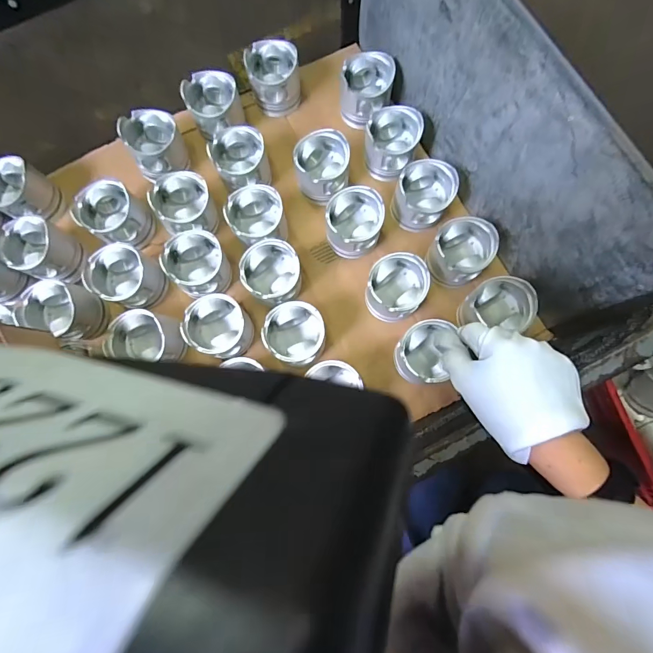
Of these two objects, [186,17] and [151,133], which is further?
[186,17]

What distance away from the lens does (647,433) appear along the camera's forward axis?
82.4cm

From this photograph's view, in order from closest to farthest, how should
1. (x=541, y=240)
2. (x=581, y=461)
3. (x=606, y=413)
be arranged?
(x=581, y=461) → (x=541, y=240) → (x=606, y=413)

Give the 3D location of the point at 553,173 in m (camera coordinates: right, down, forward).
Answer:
(0.289, -0.195, 0.474)

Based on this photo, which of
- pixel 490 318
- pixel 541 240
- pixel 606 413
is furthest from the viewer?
pixel 606 413

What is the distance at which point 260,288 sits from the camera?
0.628 m

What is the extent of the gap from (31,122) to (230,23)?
0.721m

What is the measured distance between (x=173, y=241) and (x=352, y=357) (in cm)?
34.4

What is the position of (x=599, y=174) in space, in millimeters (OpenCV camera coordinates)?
(307, -170, 418)

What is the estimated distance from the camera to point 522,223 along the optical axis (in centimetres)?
55.9

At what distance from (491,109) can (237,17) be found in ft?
3.877

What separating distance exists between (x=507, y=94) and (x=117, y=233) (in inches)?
24.00

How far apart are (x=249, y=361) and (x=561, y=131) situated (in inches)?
19.51

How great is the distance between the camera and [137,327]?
1.890 feet

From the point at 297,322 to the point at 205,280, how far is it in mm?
159

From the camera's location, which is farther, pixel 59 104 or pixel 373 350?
pixel 59 104

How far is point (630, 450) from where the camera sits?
82.1cm

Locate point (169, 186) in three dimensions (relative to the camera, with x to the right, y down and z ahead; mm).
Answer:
(-258, -231, 614)

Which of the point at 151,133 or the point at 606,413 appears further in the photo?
the point at 606,413

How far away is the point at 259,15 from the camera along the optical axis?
49.56 inches

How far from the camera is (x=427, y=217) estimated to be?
62.0cm

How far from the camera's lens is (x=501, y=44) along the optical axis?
0.453 metres

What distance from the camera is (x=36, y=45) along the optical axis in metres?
1.095
